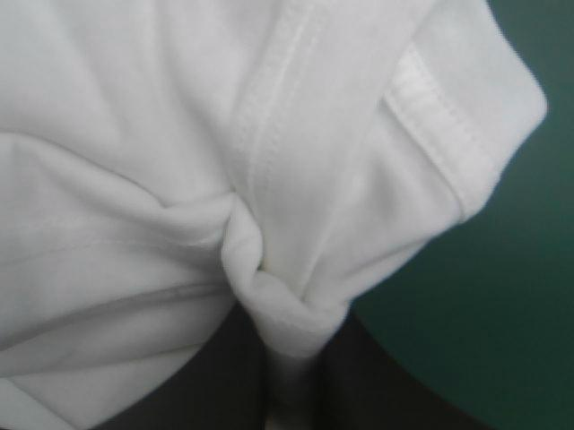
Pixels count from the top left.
how far away is the T-shirt located at [279, 296] from the camera in this shot 9.0 cm
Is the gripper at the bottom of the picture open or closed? Closed, pinching something
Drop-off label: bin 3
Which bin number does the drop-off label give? The label gives bin 3.
How much greater is the camera distance to pixel [66, 273] than to pixel [291, 109]? 2.3 cm
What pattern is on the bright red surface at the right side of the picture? The surface on the right is not bright red but dark green, and it looks plain.
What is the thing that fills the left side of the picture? White fabric, likely a garment
Where along the depth axis is pixel [569, 382], counting from the camera? 14.1 cm
